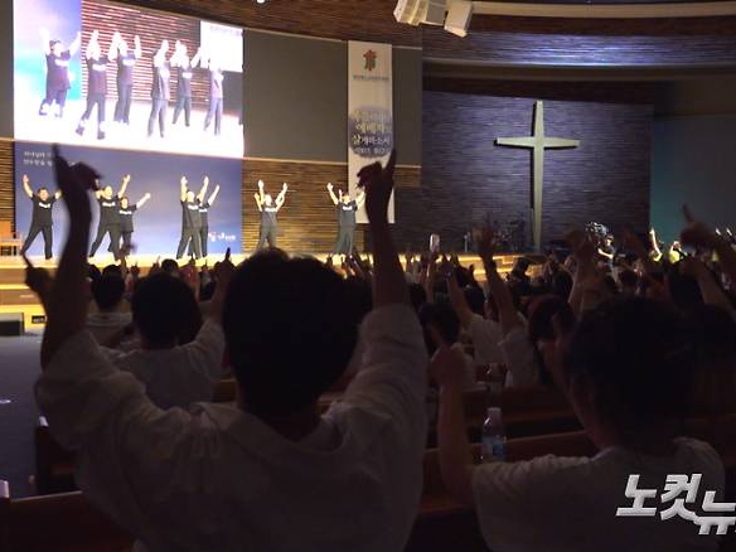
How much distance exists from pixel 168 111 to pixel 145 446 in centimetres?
1432

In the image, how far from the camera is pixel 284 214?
16.5m

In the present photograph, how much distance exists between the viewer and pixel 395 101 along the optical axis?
56.4 ft

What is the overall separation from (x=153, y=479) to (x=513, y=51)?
18.0 metres

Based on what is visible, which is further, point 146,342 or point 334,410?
point 146,342

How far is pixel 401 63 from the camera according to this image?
17.2 meters

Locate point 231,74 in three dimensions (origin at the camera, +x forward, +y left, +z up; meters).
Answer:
(15.45, 2.50, 3.68)

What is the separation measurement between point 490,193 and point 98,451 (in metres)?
18.5

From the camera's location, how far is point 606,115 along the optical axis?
20165 mm

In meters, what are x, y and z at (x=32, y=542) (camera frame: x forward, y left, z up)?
(2.27, 0.90, -0.72)

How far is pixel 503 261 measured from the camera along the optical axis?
16.0 meters

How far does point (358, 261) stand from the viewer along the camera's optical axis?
6151 mm

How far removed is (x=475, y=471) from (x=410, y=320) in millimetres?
319

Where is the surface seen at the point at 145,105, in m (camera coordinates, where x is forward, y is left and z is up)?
(14.51, 3.82, 2.93)

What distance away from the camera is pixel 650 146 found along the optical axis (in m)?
20.6

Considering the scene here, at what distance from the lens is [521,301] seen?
5175 mm

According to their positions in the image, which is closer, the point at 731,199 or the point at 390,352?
the point at 390,352

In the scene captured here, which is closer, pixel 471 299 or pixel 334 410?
pixel 334 410

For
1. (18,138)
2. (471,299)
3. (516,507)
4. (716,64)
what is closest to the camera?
(516,507)

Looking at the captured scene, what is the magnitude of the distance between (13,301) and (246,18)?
7.31 m

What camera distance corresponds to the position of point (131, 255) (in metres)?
14.6

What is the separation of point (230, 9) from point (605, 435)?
15256 mm

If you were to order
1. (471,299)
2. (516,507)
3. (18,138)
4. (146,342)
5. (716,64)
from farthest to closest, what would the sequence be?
1. (716,64)
2. (18,138)
3. (471,299)
4. (146,342)
5. (516,507)
